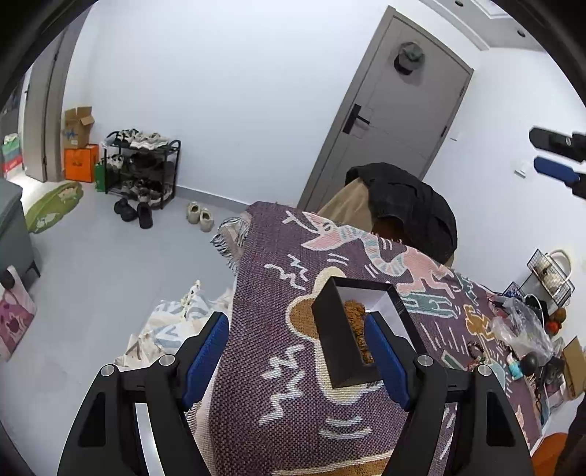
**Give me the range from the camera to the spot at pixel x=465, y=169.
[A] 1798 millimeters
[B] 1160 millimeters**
B

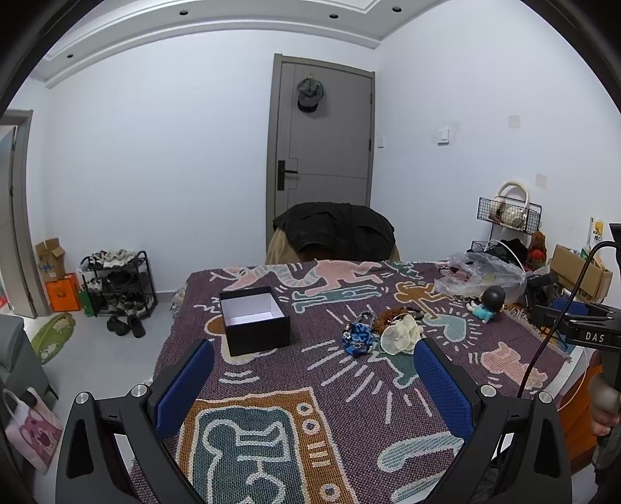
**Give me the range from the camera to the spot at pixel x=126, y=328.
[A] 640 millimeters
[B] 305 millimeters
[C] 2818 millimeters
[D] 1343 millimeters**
D

